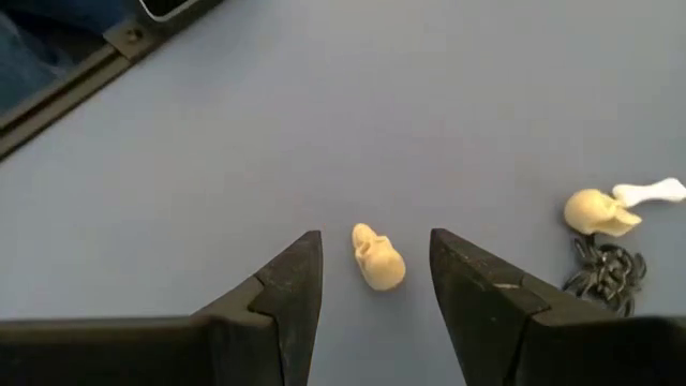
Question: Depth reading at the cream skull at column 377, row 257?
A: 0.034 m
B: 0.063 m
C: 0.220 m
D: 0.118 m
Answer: D

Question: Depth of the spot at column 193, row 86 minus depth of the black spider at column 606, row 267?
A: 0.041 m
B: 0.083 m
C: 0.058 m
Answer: A

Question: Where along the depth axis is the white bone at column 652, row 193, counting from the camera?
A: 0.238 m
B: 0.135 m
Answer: B

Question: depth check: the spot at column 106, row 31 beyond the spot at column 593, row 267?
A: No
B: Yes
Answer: B

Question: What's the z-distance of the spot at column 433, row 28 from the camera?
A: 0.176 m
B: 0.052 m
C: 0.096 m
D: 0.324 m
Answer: A

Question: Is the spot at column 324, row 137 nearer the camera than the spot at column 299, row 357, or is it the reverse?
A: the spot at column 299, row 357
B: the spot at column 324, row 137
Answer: A

